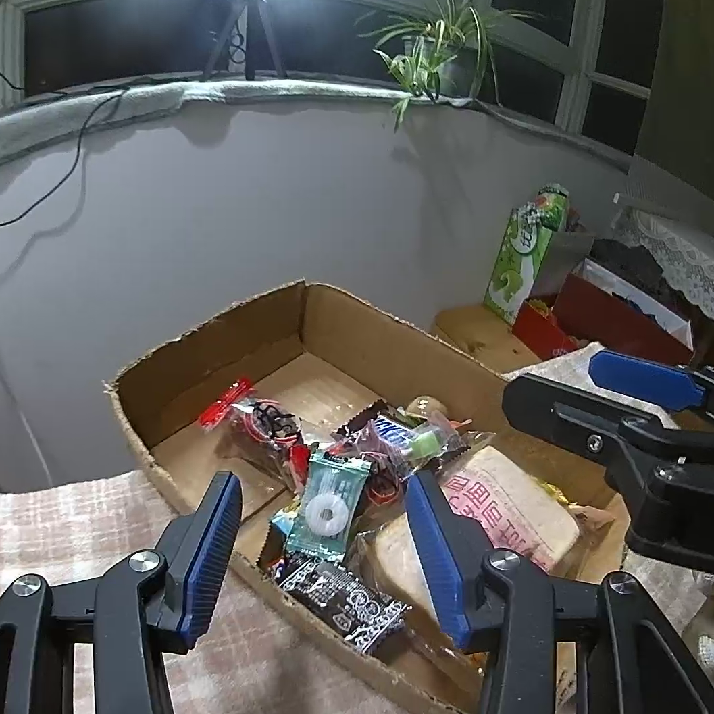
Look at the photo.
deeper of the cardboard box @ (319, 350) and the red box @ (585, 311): red box
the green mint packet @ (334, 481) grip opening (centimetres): 2.3
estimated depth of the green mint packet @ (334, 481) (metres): 0.173
